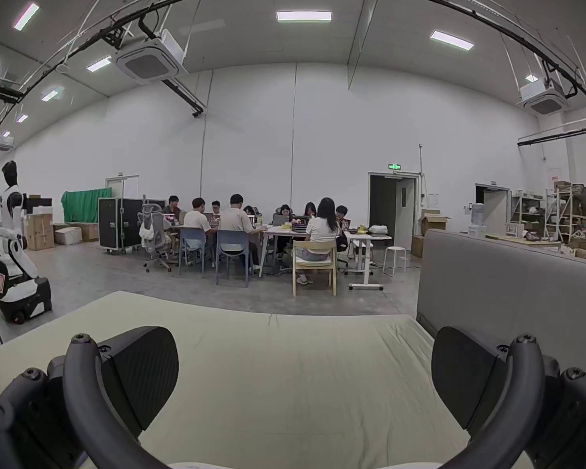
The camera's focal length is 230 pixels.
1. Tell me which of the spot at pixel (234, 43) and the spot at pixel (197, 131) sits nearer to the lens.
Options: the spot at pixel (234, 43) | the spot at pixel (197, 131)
the spot at pixel (234, 43)
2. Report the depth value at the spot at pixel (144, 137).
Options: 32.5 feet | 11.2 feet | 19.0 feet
19.0 feet
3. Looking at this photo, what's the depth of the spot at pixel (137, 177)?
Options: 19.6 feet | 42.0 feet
19.6 feet
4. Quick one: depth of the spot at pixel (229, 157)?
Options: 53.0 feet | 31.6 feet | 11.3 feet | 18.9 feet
18.9 feet
